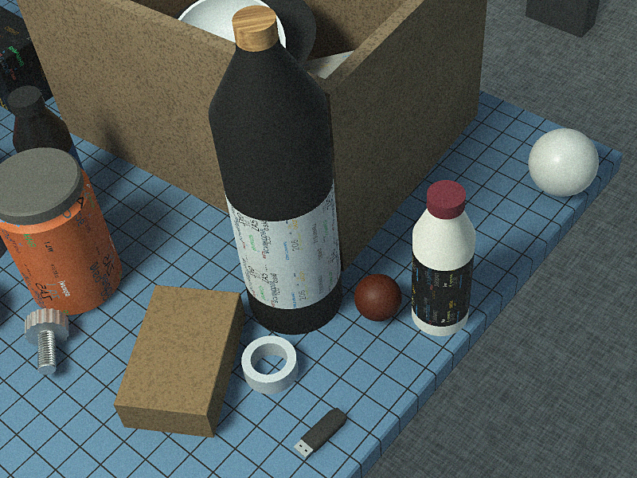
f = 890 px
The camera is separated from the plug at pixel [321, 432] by 73.3 centimeters.
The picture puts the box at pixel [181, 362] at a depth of 74.9 centimeters.
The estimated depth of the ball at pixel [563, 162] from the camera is 84.3 centimeters.
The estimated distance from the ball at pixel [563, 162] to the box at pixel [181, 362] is 39.9 centimeters.
